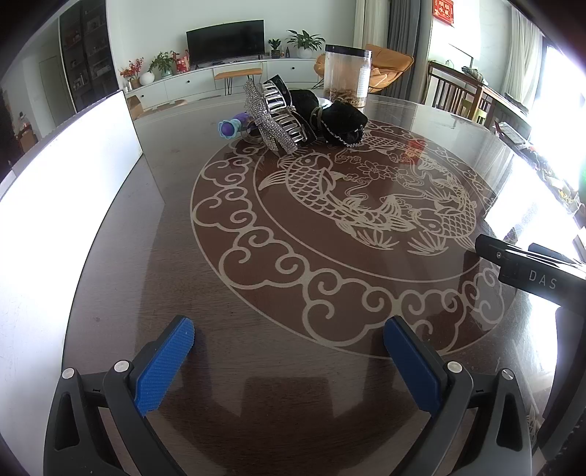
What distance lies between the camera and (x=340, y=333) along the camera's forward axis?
11.6 cm

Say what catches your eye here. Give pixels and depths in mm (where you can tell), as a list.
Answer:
- dark television (225, 42)
- low white cabinet (190, 82): 2025 mm

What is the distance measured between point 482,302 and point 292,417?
15.0cm

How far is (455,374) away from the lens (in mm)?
59

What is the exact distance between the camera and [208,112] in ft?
1.05

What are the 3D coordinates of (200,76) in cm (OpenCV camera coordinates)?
(-105.5, -217.2, 198.7)

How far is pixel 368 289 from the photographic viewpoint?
0.13 meters

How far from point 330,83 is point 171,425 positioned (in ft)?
1.55

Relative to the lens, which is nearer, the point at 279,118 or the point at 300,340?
the point at 300,340

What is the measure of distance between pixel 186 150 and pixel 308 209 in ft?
0.58

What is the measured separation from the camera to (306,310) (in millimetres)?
124

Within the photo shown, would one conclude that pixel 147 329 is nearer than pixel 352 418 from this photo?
No

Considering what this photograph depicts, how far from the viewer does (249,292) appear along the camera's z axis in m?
0.13

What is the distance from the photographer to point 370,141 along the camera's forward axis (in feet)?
0.80

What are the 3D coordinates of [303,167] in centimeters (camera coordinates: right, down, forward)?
(1.5, -8.3, 20.4)

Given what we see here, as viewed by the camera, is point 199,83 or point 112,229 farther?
point 199,83

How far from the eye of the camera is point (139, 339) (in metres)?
0.11

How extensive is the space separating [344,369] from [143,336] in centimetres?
11.6
